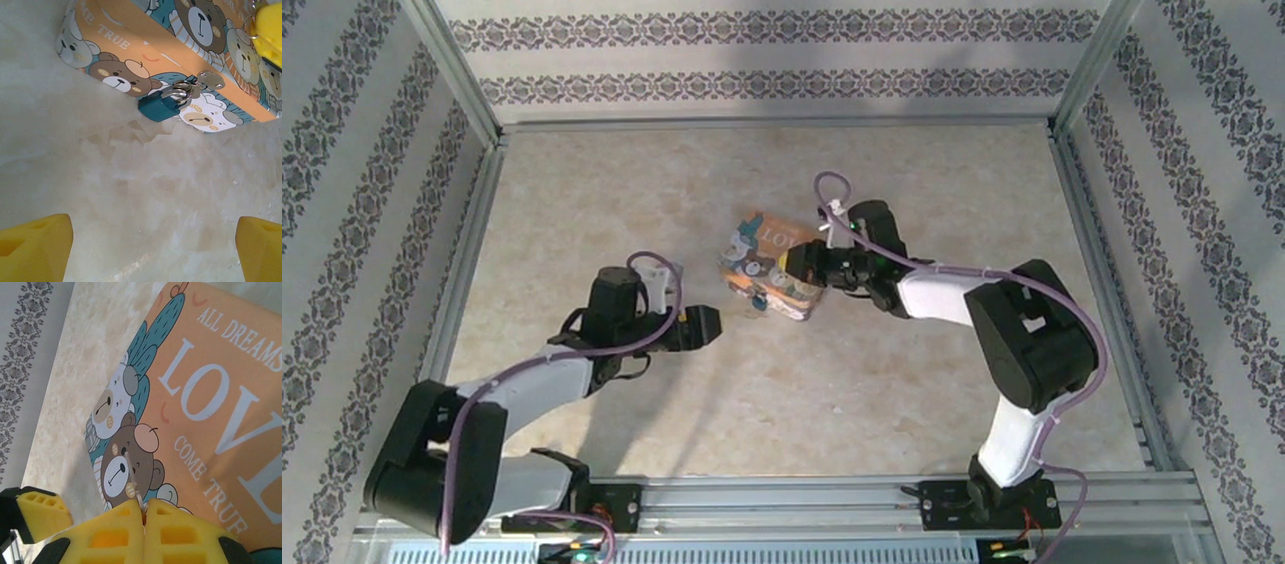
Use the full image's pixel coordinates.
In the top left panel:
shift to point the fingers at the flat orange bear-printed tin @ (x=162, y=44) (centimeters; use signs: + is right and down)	[+0, -6]
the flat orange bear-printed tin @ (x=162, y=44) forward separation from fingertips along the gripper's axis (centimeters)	7
